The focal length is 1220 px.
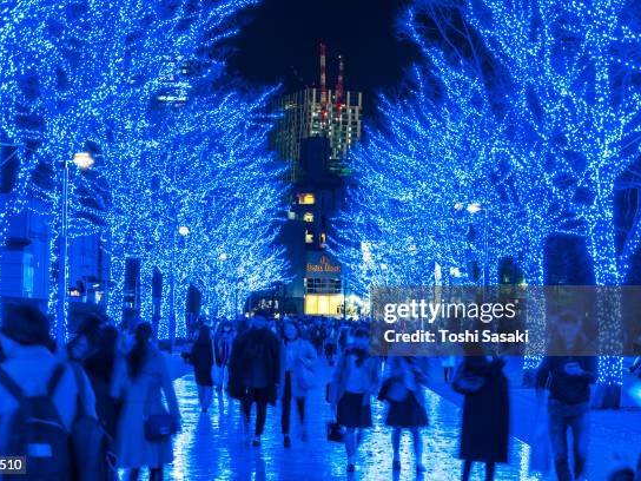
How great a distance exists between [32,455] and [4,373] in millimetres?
441

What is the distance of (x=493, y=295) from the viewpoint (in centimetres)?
3757

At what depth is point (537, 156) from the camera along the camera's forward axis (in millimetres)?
28081

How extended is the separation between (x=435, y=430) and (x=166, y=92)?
816 inches

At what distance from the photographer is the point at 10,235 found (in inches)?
1585

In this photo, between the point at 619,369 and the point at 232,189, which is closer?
the point at 619,369

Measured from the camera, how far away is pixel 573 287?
3701 centimetres

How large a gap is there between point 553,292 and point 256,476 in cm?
2315

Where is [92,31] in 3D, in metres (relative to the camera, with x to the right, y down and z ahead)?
(-3.99, -3.66, 21.28)

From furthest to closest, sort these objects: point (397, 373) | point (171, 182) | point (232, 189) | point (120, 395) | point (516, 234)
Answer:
point (232, 189) → point (171, 182) → point (516, 234) → point (397, 373) → point (120, 395)

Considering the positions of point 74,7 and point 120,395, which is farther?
point 74,7

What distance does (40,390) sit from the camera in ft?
19.4

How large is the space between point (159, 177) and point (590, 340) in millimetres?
19854

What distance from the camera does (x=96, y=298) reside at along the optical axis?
197 feet

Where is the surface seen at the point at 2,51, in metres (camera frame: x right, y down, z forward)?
(-4.50, -2.68, 17.24)

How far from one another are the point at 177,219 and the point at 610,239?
24713 mm

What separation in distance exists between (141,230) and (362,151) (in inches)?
1209

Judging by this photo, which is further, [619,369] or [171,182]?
[171,182]

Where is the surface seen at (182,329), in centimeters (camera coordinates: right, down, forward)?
(-672, 432, 5908)

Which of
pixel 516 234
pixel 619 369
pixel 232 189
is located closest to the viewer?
pixel 619 369

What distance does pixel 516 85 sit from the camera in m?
29.7

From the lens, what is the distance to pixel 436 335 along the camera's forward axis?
3598 cm

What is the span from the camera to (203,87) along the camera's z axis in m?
39.6
